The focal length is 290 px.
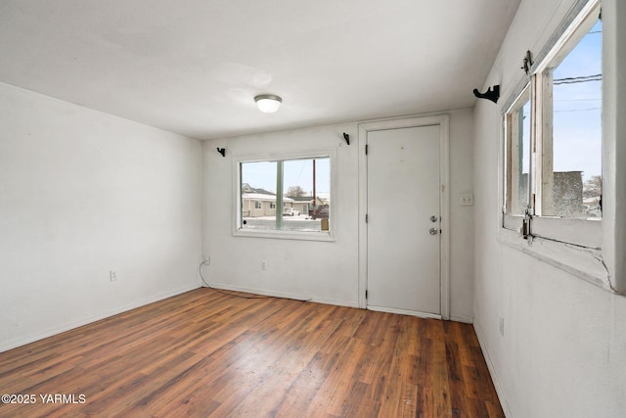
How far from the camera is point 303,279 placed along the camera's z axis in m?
3.97

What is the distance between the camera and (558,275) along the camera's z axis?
1.07 metres

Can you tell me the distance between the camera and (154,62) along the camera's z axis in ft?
7.16

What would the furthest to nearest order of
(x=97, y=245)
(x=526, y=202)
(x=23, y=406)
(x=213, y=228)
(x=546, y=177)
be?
(x=213, y=228) → (x=97, y=245) → (x=23, y=406) → (x=526, y=202) → (x=546, y=177)

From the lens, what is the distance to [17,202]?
2.65 meters

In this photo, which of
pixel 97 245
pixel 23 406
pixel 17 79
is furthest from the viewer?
pixel 97 245

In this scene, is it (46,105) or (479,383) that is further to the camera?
(46,105)

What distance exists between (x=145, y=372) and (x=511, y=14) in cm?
338

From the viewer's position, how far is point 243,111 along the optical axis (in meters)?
3.27

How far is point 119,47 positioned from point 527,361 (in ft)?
9.85

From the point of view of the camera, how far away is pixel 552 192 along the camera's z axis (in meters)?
1.19

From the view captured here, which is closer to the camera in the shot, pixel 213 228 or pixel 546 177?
pixel 546 177

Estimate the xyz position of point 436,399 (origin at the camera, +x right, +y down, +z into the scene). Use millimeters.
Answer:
(800, 1233, 1892)

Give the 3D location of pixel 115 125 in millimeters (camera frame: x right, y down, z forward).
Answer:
(-2334, -985, 3465)

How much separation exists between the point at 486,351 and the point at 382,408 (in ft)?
3.59

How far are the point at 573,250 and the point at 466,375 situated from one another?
5.55 ft

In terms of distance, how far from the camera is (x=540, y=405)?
120 cm

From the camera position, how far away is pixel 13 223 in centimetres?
263

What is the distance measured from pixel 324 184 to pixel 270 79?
1.73 m

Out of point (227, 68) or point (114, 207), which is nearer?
point (227, 68)

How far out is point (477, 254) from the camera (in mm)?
2885

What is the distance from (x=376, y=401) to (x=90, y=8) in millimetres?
2846

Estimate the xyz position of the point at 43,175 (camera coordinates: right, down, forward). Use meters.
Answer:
(-2.61, -0.32, 2.83)
